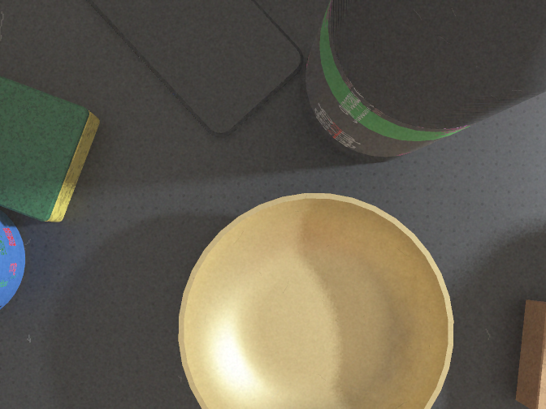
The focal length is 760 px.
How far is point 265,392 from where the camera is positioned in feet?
1.47

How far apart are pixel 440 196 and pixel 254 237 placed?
0.12 meters

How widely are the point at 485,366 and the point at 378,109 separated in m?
0.22

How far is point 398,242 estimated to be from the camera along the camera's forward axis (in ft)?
1.43

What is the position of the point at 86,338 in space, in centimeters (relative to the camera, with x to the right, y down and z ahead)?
(-11.2, 8.1, 45.4)

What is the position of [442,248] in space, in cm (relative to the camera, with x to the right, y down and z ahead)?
(10.2, 2.7, 46.6)

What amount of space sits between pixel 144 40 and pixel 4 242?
14.4cm

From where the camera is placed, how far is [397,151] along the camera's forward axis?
1.299ft

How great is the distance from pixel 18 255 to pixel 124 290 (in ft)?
0.21

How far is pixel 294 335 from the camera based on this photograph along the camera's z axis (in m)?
0.46

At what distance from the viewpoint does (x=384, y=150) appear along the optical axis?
1.300 ft

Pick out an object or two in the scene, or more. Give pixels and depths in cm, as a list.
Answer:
- bowl (315, 311): 45.7 cm

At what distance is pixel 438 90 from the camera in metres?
0.25

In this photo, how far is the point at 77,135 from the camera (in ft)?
1.38

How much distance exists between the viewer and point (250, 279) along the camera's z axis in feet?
1.49
